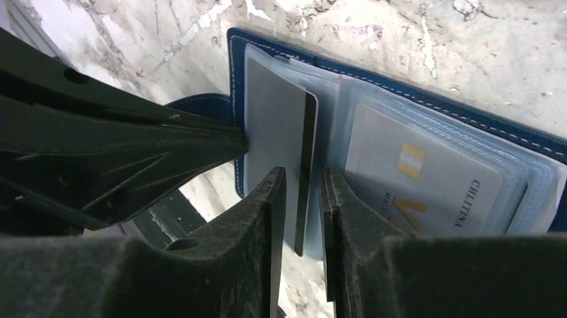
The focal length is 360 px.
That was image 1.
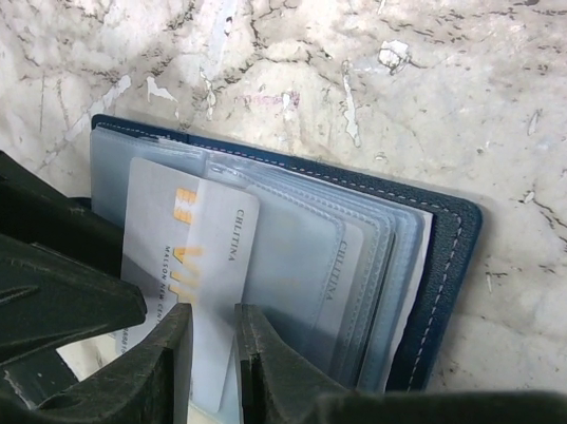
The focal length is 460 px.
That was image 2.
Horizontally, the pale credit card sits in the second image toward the left.
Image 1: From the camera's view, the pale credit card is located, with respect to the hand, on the right.
